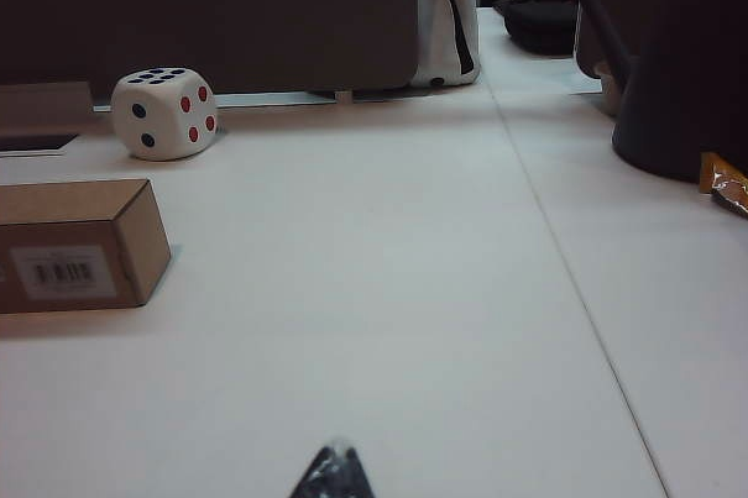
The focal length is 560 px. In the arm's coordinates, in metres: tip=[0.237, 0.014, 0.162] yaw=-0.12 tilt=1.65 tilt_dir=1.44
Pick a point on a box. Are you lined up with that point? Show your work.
Box: pixel (71, 245)
Spot straight below the gripper: below the image
Gap right in the image ≈ -0.201 m
Gap up in the image ≈ 0.240 m
Image right, in the arm's axes = (cos(yaw), sin(yaw)) = (cos(-0.12), sin(-0.12)) = (0.993, -0.120)
Image up, in the arm's axes = (-sin(yaw), cos(yaw)) = (0.120, 0.993)
Move = gap right * image right + gap up * image up = -0.201 * (0.993, -0.120) + 0.240 * (0.120, 0.993) = (-0.171, 0.262) m
Goal = tip + move = (0.237, 0.014) + (-0.171, 0.262) = (0.066, 0.276) m
Distance to move = sqrt((-0.171)^2 + 0.262^2) = 0.313 m
Lined up (within 0.02 m)? 0.313 >= 0.02, so no
